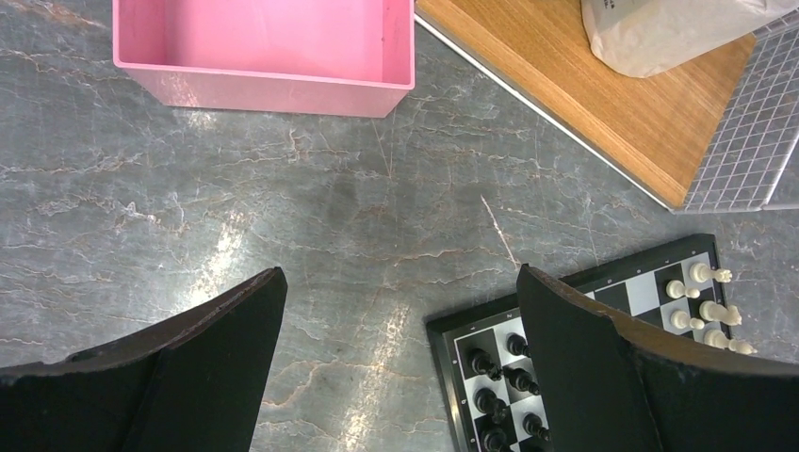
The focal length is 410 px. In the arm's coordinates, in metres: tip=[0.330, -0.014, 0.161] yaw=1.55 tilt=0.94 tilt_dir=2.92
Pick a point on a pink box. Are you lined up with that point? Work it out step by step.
Pink box: pixel (268, 56)
Where the gripper would land if it went straight down: (345, 258)
Error right in the picture ≈ -0.055 m
Error up in the picture ≈ 0.139 m
Picture right, in the arm's axes = (cos(yaw), sin(yaw)) = (cos(1.55), sin(1.55)) = (0.021, 1.000)
Picture up, in the arm's axes = (-sin(yaw), cos(yaw)) = (-1.000, 0.021)
Move = error right × picture right + error up × picture up = -0.055 × (0.021, 1.000) + 0.139 × (-1.000, 0.021) = (-0.140, -0.052) m
New position = tip + move = (0.330, -0.014) + (-0.140, -0.052) = (0.190, -0.066) m
Distance to move = √((-0.140)² + (-0.052)²) = 0.149 m
Lined up (within 0.02 m)? 0.149 ≥ 0.02, so no
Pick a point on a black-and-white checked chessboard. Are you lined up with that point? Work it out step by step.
Black-and-white checked chessboard: pixel (625, 282)
Where the gripper would land if it went straight down: (345, 258)
Error right in the picture ≈ 0.235 m
Error up in the picture ≈ -0.023 m
Picture right, in the arm's axes = (cos(yaw), sin(yaw)) = (cos(1.55), sin(1.55)) = (0.021, 1.000)
Picture up, in the arm's axes = (-sin(yaw), cos(yaw)) = (-1.000, 0.021)
Move = error right × picture right + error up × picture up = 0.235 × (0.021, 1.000) + (-0.023) × (-1.000, 0.021) = (0.028, 0.235) m
New position = tip + move = (0.330, -0.014) + (0.028, 0.235) = (0.358, 0.221) m
Distance to move = √(0.028² + 0.235²) = 0.237 m
Lined up (within 0.02 m)? 0.237 ≥ 0.02, so no
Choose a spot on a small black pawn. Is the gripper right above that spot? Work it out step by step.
Small black pawn: pixel (481, 363)
Where the gripper would land if it went straight down: (345, 258)
Error right in the picture ≈ 0.097 m
Error up in the picture ≈ -0.077 m
Picture right, in the arm's axes = (cos(yaw), sin(yaw)) = (cos(1.55), sin(1.55)) = (0.021, 1.000)
Picture up, in the arm's axes = (-sin(yaw), cos(yaw)) = (-1.000, 0.021)
Move = error right × picture right + error up × picture up = 0.097 × (0.021, 1.000) + (-0.077) × (-1.000, 0.021) = (0.079, 0.095) m
New position = tip + move = (0.330, -0.014) + (0.079, 0.095) = (0.409, 0.081) m
Distance to move = √(0.079² + 0.095²) = 0.124 m
Lined up (within 0.02 m)? 0.124 ≥ 0.02, so no
